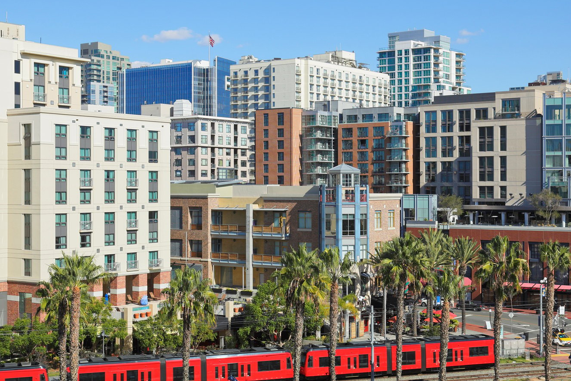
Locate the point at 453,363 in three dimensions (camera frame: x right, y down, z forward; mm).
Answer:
(15755, 16207, 75886)

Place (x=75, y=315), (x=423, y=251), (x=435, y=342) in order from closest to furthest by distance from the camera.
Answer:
(x=75, y=315) → (x=423, y=251) → (x=435, y=342)

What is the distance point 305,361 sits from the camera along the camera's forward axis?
71546 mm

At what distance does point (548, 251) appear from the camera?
64.4 meters

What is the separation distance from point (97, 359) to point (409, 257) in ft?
87.9

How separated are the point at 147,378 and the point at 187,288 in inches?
552

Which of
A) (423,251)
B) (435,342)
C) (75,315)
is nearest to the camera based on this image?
(75,315)

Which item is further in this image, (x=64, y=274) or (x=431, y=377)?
(x=431, y=377)

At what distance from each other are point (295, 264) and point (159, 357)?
1720 cm

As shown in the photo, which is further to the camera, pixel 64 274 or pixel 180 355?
pixel 180 355

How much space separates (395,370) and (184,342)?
24.8 m

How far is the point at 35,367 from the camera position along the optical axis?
63.3 meters

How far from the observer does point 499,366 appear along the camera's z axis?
6491cm

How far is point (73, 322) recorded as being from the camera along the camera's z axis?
5214cm

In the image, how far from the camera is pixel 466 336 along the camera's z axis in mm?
76973

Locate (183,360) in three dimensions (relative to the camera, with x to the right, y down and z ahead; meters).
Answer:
(-8.14, 13.52, 64.43)

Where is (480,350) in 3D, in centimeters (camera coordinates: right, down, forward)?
(1854, 1521, 7697)

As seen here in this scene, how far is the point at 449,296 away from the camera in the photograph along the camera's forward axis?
58.8 metres

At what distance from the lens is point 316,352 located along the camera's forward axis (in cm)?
7175

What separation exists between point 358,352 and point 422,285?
473 inches

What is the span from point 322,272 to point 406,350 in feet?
66.0

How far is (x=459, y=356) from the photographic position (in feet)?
249

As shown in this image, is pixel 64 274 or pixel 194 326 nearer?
pixel 64 274
